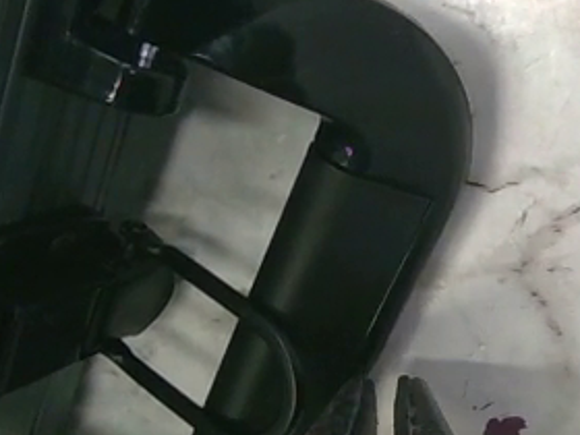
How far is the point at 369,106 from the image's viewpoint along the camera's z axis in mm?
126

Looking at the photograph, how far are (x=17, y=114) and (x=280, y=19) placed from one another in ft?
0.14

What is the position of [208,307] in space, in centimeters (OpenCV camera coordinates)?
(-1.7, 2.0, 17.8)

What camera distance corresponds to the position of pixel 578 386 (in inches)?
5.62

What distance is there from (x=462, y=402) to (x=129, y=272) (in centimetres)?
6.8

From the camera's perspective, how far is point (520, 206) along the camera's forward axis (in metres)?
0.14

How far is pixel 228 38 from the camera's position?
12.0 cm

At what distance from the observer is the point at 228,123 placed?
0.549 ft

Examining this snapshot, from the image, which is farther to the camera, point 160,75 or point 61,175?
point 61,175

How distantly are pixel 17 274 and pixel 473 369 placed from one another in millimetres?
82

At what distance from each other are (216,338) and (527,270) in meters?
0.07

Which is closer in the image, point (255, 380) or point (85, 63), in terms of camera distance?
point (85, 63)

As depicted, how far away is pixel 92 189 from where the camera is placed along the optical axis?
0.506 ft

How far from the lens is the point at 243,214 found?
17.0 cm

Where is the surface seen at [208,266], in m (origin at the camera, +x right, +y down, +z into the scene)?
(-0.017, 0.010, 0.176)

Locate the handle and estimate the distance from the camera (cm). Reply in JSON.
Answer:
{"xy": [338, 235], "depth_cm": 13.6}

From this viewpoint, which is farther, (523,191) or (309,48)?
(523,191)

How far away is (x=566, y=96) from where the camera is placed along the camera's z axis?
13.6cm
